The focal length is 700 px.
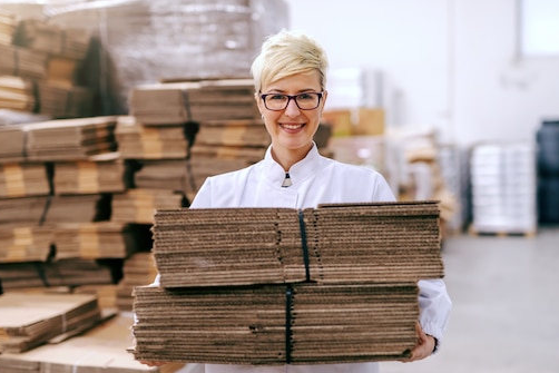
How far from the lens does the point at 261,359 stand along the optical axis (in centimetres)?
186

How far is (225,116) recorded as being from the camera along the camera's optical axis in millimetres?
4373

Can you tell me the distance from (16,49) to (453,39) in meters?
10.5

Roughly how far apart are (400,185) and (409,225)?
896 centimetres

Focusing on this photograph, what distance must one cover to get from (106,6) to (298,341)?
4.67 metres

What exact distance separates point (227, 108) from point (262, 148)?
0.33m

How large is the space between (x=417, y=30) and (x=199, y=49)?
31.1ft

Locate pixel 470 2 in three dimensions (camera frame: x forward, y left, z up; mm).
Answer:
(13901, -3713, 3572)

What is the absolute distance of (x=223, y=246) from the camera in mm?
1821

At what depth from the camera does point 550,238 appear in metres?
11.7

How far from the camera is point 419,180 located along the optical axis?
35.5 feet

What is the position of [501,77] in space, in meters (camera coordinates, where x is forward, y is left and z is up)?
(13.78, -4.29, 2.11)

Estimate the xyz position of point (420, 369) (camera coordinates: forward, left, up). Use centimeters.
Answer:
(552, -110, -143)

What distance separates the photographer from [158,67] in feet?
18.5

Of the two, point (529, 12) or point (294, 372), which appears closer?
point (294, 372)

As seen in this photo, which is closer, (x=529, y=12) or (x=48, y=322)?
(x=48, y=322)

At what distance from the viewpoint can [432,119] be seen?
1416 cm

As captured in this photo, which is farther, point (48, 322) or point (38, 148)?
point (38, 148)

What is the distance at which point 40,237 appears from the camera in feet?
14.9

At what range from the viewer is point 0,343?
3.53 meters

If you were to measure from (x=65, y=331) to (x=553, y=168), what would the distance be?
36.5ft

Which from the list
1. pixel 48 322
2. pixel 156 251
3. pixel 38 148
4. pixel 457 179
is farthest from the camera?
pixel 457 179

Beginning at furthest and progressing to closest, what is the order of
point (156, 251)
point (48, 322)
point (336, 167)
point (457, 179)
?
point (457, 179) → point (48, 322) → point (336, 167) → point (156, 251)
